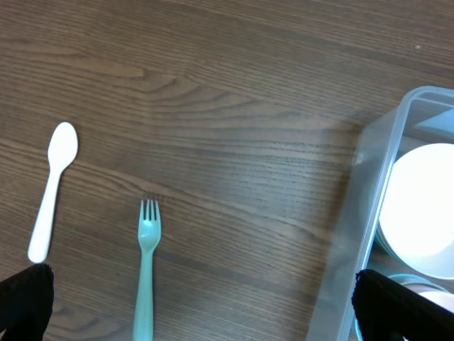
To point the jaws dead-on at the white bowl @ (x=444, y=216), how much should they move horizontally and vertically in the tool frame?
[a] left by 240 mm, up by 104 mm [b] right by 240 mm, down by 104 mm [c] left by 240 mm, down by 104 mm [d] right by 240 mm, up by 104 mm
b
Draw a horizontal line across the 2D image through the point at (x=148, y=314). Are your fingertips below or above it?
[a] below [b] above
b
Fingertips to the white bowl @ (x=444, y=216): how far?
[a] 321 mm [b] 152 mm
a
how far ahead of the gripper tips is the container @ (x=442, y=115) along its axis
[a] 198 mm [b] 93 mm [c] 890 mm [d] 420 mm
a
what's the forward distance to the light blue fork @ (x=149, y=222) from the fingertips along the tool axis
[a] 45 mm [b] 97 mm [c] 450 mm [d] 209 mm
d
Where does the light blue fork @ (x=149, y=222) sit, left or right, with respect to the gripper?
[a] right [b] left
b
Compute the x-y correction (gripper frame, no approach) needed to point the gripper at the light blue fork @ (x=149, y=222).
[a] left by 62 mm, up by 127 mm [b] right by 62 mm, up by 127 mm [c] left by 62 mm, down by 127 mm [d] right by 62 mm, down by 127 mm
c
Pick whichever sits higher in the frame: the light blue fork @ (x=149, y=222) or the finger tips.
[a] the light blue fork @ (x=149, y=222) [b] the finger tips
a
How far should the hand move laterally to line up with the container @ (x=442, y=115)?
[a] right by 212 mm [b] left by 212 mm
a
